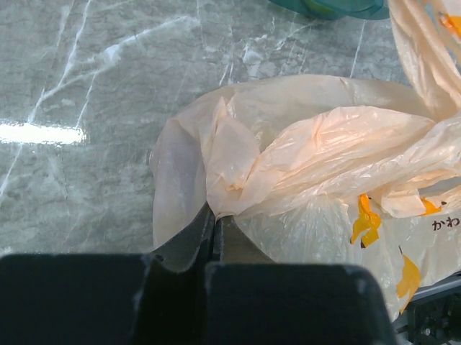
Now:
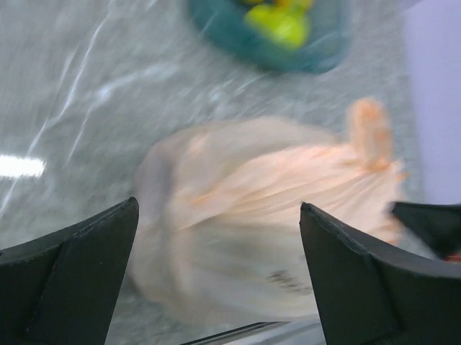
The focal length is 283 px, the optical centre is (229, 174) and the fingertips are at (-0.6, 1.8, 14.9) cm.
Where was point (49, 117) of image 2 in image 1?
[47, 85]
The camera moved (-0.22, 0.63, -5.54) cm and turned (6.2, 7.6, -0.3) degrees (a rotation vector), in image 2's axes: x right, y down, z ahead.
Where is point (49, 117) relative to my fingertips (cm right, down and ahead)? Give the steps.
In image 1: (47, 85)
Lens distortion: small
Corrected for the turn = (47, 85) rotated by (-6.2, -7.6, 0.3) degrees = (-4, 109)
Parallax in x = -4 − 49 = -53 px
Pixels from centre = -4 − 229 = -233 px
Depth = (focal length × move right − pixels from centre × move ahead) / parallax = (283 × (-0.22) − (-233) × (-5.54)) / (-53) = (-62.26 − 1290.82) / (-53) = -1353.08 / (-53) = 25.5 cm
Right of the camera ≈ -16.5 cm
Down from the camera ≈ -5.2 cm
From the fingertips = (right, down, depth) − fingertips = (-16.5, -5.2, 25.5) − (-0.6, 1.8, 14.9) = (-15.9, -7.0, 10.6) cm
If I closed now, would that point be between the fingertips? no
